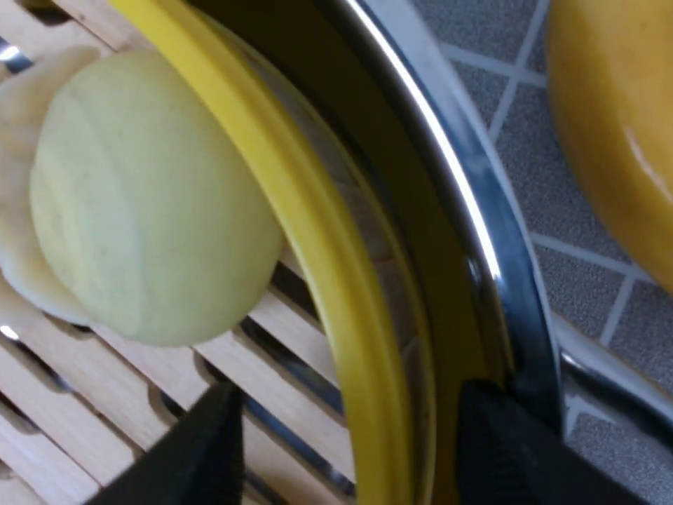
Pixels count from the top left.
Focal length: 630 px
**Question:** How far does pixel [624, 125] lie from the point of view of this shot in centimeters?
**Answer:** About 14.0 cm.

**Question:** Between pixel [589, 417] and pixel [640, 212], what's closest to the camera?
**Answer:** Pixel [640, 212].

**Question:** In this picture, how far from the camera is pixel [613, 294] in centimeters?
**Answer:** About 17.5 cm.

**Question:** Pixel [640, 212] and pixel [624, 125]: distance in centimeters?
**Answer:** About 2.0 cm.

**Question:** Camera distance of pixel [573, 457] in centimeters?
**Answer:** About 8.7 cm.

